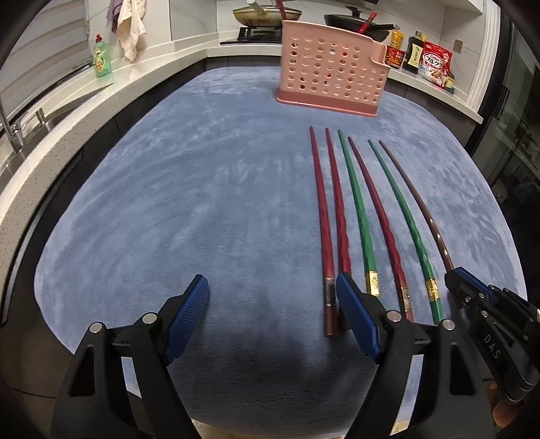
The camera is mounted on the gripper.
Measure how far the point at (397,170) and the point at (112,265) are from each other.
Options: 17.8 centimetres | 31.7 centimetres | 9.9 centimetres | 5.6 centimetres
31.7 centimetres
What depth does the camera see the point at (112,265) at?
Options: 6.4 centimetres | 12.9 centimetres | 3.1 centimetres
12.9 centimetres
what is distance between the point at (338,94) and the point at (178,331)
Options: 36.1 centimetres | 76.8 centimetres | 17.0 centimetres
36.1 centimetres
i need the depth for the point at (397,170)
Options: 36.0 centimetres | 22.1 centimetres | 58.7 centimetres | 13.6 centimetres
22.1 centimetres
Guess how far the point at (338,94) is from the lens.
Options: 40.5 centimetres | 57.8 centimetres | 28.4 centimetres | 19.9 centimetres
28.4 centimetres
